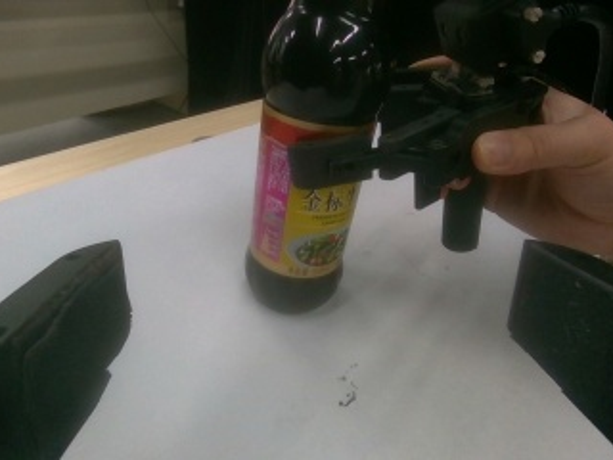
The distance between the lens and the label at 305,217 is 225 mm.
Depth-wise, point 447,198 exceeds point 556,330 by 170 mm.
Taking depth into account, the label at 305,217 and point 447,198 are 90 mm apart.
Point 200,127 and point 236,432 are 429 mm apart.
The distance between the lens and point 309,206 is 221 mm.
Out of point 236,432 and point 200,127, closest to the camera is point 236,432.
The range from the camera to point 227,46 is 1431 mm.
In camera coordinates, point 581,18 has a depth of 192 mm.
